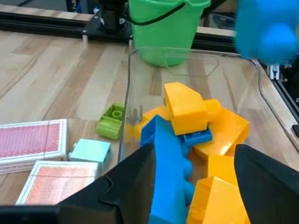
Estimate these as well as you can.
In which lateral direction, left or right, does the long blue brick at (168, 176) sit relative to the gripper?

For alignment with the long blue brick at (168, 176), the direction of travel is left.

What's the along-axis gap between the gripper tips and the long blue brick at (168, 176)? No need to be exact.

Projected onto the approach axis, the distance from the fingertips to the long blue brick at (168, 176) comes to 0.11 metres.

